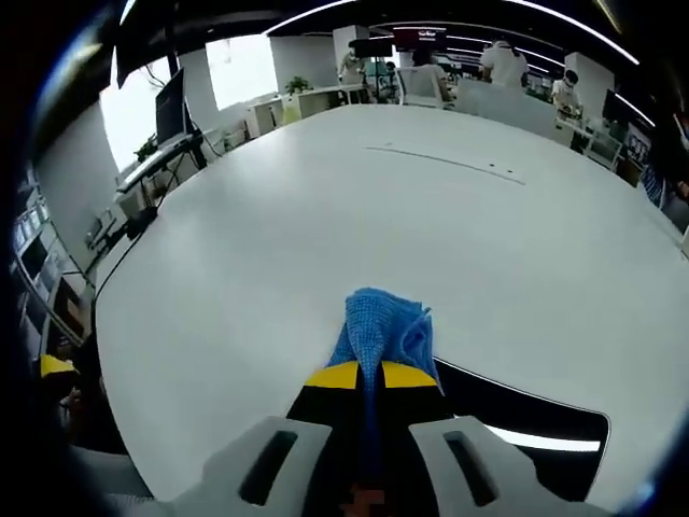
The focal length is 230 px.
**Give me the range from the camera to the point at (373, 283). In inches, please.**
approximately 7 inches

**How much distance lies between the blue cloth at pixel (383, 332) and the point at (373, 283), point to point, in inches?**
approximately 3 inches

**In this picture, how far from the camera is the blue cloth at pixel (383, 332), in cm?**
approximately 11 centimetres

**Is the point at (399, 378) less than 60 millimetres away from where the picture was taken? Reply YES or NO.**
NO

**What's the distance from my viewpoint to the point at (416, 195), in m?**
approximately 0.26 metres

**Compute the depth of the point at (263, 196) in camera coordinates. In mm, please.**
approximately 306 millimetres

